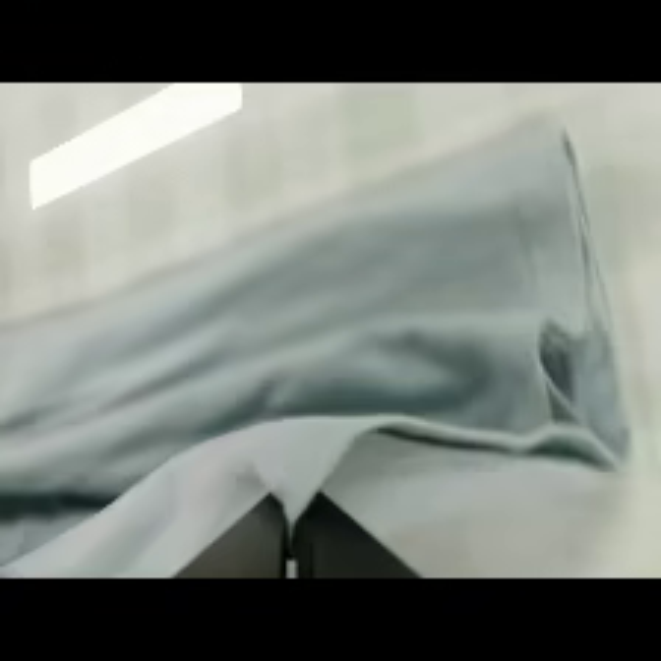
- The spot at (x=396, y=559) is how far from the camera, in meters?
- Approx. 0.14 meters
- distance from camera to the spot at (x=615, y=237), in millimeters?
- Approx. 277 millimeters
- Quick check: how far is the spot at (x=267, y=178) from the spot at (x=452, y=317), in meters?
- Approx. 0.14 meters
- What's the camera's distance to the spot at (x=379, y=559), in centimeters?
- Approx. 14 centimeters
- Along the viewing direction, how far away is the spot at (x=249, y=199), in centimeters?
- Approx. 38 centimeters
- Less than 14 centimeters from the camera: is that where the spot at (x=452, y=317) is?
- Nope
